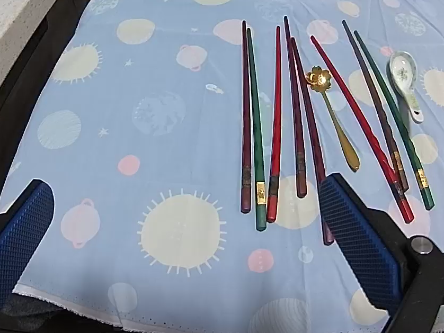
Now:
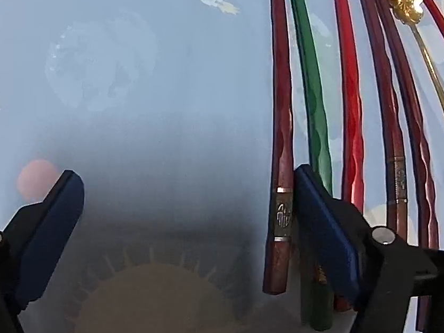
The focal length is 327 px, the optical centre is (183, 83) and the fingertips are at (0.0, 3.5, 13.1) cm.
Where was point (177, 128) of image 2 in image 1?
[194, 143]
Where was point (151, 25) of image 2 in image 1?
[183, 99]
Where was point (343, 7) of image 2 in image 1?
[278, 88]
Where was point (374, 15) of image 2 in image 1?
[296, 90]
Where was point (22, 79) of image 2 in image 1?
[119, 122]
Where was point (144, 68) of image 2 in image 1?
[179, 118]
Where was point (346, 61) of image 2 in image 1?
[276, 113]
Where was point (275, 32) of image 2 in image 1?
[243, 102]
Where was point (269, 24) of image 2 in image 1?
[241, 99]
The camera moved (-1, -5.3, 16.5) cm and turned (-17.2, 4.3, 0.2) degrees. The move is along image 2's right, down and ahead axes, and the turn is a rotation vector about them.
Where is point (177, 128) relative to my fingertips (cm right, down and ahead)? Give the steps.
In image 1: (194, 143)
Lens distortion: small
With the camera's turn undone = (194, 143) rotated by (17.2, -4.3, -0.2) degrees = (169, 44)
Parallax in y = 44 − 128 = -84 px
Pixels from centre = 44 − 83 = -39 px
Depth = (focal length × move down − pixels from centre × move ahead) ÷ parallax = (327 × (-5.3) − (-39) × 16.5) ÷ (-84) = (-1733.1 − (-643.5)) ÷ (-84) = -1089.6 ÷ (-84) = 13.0 cm
Right of the camera = (x − centre x) × depth ÷ focal length = (177 − 183) × 13.0 ÷ 327 = -0.2 cm
Down from the camera = (y − centre y) × depth ÷ focal length = (128 − 83) × 13.0 ÷ 327 = 1.8 cm
Offset = (right, down, depth) − fingertips = (-0.2, 1.8, 13.0) − (0.0, 3.5, 13.1) = (-0.2, -1.7, -0.1) cm
Between the fingers? maybe
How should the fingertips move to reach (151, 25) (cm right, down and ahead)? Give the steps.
In image 1: (183, 99)
Lens distortion: too large to triangulate
Estimated depth ≈ 14.9 cm
Right of the camera = (x − centre x) × depth ÷ focal length = (151 − 183) × 14.9 ÷ 327 = -1.5 cm
Down from the camera = (y − centre y) × depth ÷ focal length = (25 − 83) × 14.9 ÷ 327 = -2.6 cm
Offset = (right, down, depth) − fingertips = (-1.5, -2.6, 14.9) − (0.0, 3.5, 13.1) = (-1.5, -6.1, 1.8) cm
Between the fingers? no
